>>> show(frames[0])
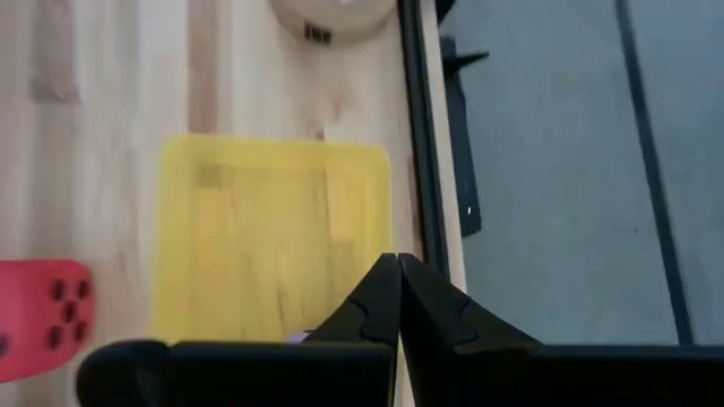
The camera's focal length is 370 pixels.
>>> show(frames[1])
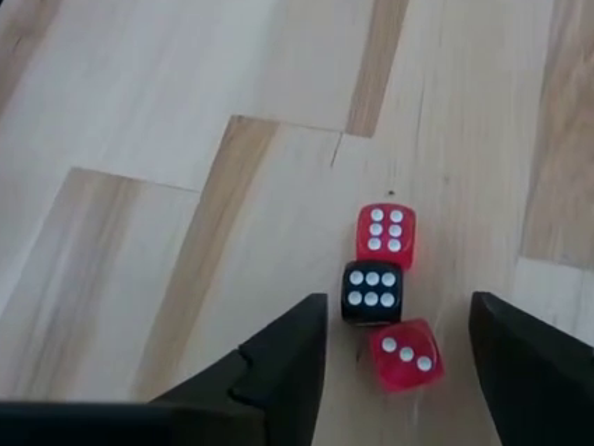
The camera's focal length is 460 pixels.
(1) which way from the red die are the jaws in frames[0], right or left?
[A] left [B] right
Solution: [B] right
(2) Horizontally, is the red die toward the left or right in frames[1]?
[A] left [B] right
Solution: [B] right
